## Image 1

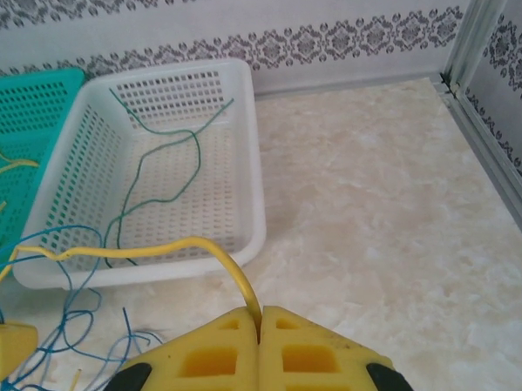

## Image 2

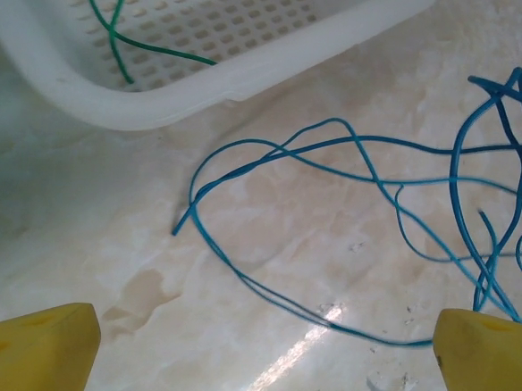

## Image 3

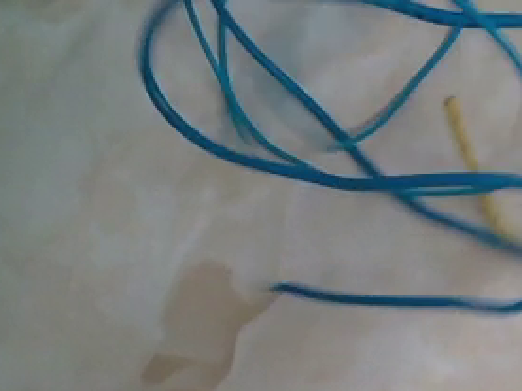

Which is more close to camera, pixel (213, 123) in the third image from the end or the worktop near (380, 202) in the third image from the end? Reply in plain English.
Going with the worktop near (380, 202) in the third image from the end.
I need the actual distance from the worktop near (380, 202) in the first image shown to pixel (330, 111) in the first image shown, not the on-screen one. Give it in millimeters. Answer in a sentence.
That's roughly 200 millimeters.
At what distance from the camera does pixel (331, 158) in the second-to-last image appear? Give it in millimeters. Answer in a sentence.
I'd say 278 millimeters.
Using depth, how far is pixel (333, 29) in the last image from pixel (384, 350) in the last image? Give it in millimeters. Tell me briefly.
Around 94 millimeters, point to point.
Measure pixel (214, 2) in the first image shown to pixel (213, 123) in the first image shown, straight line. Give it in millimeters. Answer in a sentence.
The distance is about 184 millimeters.
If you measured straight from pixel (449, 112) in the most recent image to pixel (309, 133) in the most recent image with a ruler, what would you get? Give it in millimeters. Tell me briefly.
Estimated: 41 millimeters.
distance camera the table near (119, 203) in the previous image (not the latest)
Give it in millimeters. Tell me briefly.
216 millimeters, roughly.
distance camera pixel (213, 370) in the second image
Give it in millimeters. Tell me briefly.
Around 221 millimeters.
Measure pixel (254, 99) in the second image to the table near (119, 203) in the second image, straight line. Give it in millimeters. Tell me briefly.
Looks like 120 millimeters.
